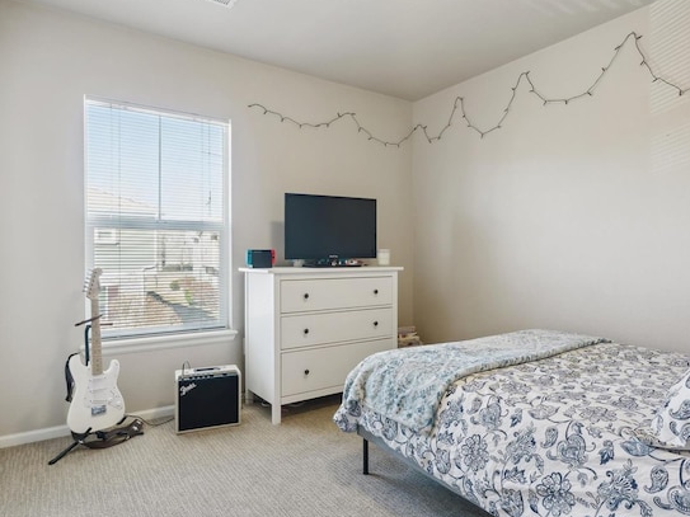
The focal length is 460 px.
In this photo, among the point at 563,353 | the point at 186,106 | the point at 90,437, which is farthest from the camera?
the point at 186,106

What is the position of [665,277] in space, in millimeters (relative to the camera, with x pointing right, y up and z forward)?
(1799, -107, 2535)

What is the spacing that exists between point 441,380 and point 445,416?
14 centimetres

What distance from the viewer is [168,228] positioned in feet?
10.4

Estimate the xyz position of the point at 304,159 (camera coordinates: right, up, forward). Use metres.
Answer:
(-0.32, 0.78, 3.66)

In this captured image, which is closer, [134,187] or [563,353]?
[563,353]

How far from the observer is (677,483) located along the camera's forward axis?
109cm

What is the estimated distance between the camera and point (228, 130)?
3.36m

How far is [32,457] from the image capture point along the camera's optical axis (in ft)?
8.03

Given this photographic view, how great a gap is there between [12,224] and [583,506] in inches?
118

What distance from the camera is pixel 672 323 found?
2497 millimetres

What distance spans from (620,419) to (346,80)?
3.21 meters

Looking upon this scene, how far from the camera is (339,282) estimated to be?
317 cm

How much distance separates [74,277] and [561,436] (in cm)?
273

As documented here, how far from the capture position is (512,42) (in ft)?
10.1

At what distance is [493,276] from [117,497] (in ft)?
9.04

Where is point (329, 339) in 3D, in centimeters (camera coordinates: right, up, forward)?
(-10, -56, 314)

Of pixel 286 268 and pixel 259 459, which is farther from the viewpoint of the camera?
pixel 286 268

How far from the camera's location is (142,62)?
3006mm

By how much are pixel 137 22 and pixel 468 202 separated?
8.62ft

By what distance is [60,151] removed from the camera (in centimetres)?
275

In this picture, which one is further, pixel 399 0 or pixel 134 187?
pixel 134 187

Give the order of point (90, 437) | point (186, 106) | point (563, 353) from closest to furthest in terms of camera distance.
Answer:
1. point (563, 353)
2. point (90, 437)
3. point (186, 106)
